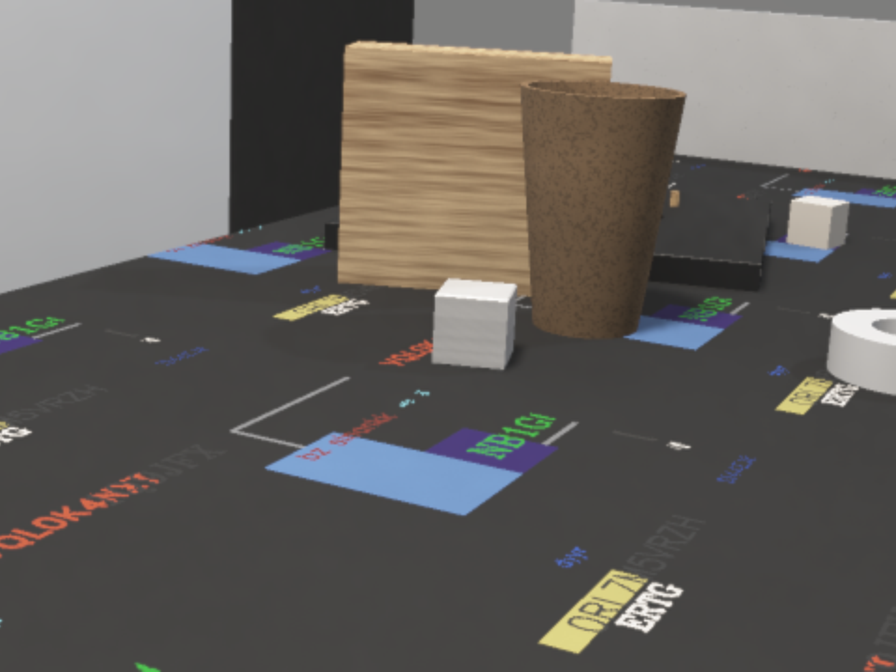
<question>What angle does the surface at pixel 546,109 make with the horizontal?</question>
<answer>84°</answer>
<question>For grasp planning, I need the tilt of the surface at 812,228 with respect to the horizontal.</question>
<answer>90°</answer>
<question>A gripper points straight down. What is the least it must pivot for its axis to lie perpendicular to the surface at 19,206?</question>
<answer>90°</answer>
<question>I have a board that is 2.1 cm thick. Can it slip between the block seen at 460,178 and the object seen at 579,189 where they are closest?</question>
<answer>nope</answer>
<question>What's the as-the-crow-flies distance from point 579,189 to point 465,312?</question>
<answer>7.6 cm</answer>
